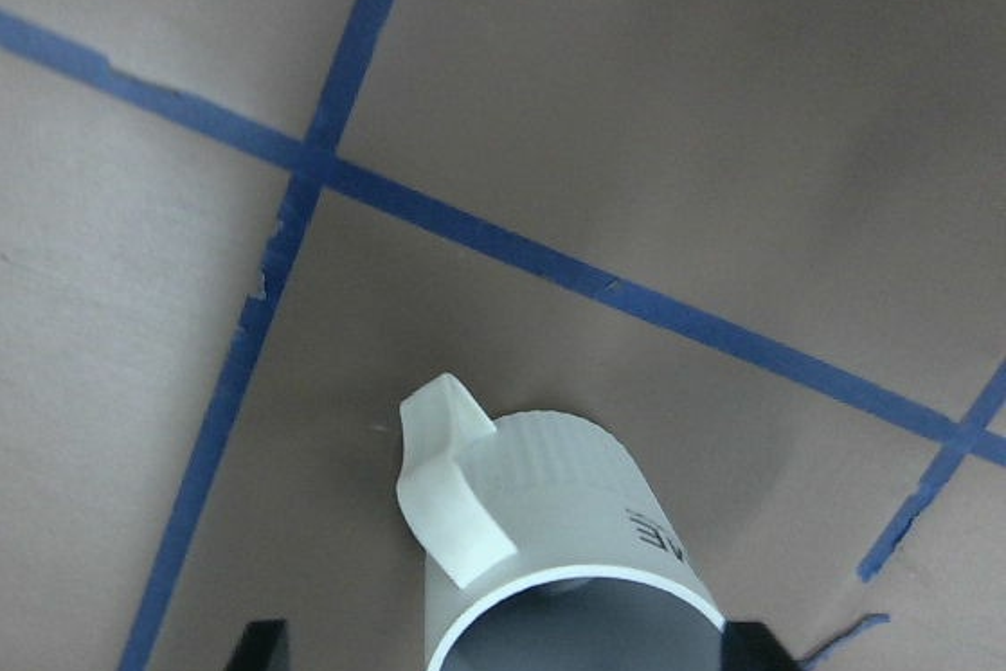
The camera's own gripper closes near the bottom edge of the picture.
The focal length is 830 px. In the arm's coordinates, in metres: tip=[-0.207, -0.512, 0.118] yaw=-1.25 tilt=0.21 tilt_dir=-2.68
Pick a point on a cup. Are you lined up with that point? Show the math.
Cup: pixel (576, 625)
Spot straight below the gripper: (481, 532)
Offset right in the image ≈ 0.038 m
Offset up in the image ≈ -0.076 m
Image right, in the arm's axes = (cos(yaw), sin(yaw)) = (cos(-1.25), sin(-1.25)) = (0.315, -0.949)
Image up, in the arm's axes = (-sin(yaw), cos(yaw)) = (0.949, 0.315)
Move = offset right * image right + offset up * image up = 0.038 * (0.315, -0.949) + (-0.076) * (0.949, 0.315) = (-0.060, -0.060) m
New position = tip + move = (-0.207, -0.512) + (-0.060, -0.060) = (-0.267, -0.572) m
Length of the move = sqrt((-0.060)^2 + (-0.060)^2) = 0.085 m
Lined up (within 0.02 m)? 0.085 >= 0.02, so no
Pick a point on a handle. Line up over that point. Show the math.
Handle: pixel (459, 535)
Spot straight below the gripper: (481, 532)
Offset right in the image ≈ -0.004 m
Offset up in the image ≈ -0.001 m
Image right, in the arm's axes = (cos(yaw), sin(yaw)) = (cos(-1.25), sin(-1.25)) = (0.315, -0.949)
Image up, in the arm's axes = (-sin(yaw), cos(yaw)) = (0.949, 0.315)
Move = offset right * image right + offset up * image up = -0.004 * (0.315, -0.949) + (-0.001) * (0.949, 0.315) = (-0.002, 0.003) m
New position = tip + move = (-0.207, -0.512) + (-0.002, 0.003) = (-0.209, -0.509) m
Length of the move = sqrt((-0.002)^2 + 0.003^2) = 0.004 m
Lined up before moving (within 0.02 m)? 0.004 < 0.02, so yes
